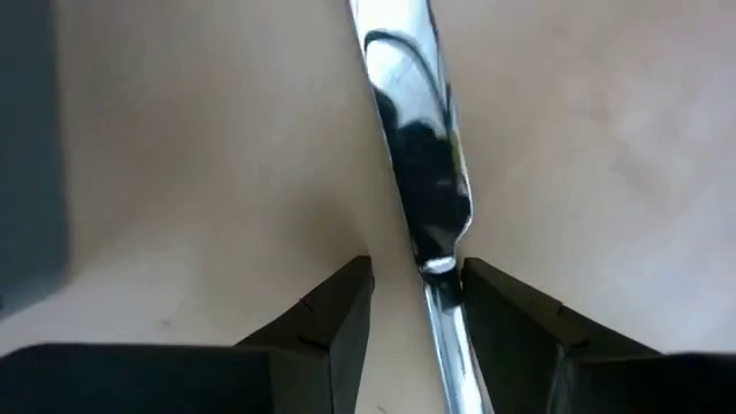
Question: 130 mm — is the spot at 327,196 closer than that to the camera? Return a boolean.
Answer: True

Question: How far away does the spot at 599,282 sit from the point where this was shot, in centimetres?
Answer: Approximately 10.5 cm

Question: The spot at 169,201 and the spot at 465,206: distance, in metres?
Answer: Approximately 0.077 m

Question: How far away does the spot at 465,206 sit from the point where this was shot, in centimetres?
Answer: Approximately 9.9 cm

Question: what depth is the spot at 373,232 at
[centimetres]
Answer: Approximately 10.0 cm

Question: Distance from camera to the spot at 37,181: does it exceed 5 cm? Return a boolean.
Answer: True

